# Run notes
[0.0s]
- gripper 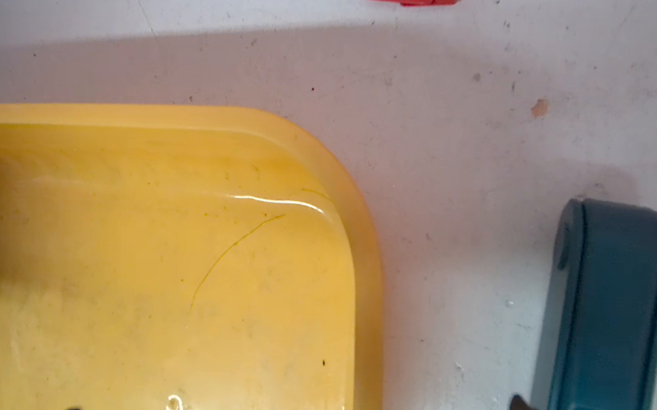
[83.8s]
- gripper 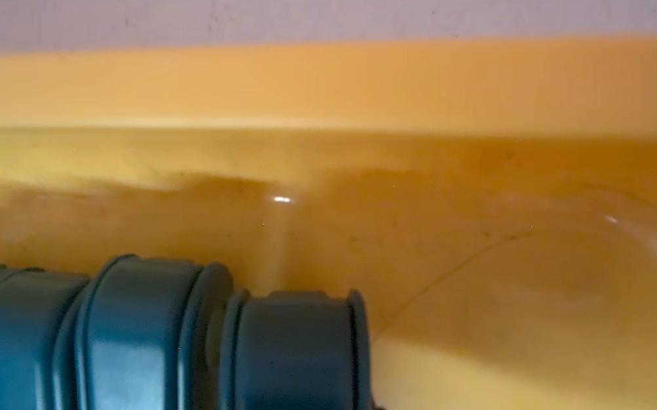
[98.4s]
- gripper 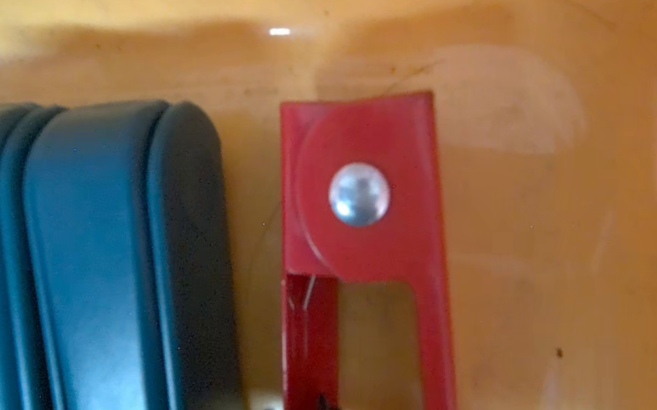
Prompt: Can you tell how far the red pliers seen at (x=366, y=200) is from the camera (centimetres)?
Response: 7.7 cm.

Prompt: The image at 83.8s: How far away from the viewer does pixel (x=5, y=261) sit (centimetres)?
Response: 13.3 cm.

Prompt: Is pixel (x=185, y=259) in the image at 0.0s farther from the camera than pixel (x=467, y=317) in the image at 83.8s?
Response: Yes.

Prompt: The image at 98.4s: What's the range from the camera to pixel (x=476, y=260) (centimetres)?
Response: 9.8 cm.

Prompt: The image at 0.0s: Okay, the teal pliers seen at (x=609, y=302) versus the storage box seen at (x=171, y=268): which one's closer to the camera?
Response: The teal pliers.

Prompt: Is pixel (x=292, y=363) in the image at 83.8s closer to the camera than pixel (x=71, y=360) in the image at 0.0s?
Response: Yes.

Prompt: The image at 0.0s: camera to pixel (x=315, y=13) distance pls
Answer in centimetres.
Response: 20.5 cm.

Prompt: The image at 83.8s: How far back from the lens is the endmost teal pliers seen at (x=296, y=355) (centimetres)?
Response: 8.1 cm.

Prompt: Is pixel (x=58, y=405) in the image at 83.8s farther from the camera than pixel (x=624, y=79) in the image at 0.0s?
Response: No.

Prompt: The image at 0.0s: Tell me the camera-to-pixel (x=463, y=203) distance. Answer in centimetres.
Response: 18.3 cm.

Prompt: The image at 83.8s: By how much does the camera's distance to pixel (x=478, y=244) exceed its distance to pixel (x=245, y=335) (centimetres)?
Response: 3.0 cm.

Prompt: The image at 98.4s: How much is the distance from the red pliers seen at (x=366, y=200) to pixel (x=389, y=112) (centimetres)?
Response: 1.5 cm.

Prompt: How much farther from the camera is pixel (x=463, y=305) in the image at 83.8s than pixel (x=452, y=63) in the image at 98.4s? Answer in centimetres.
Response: 2.5 cm.

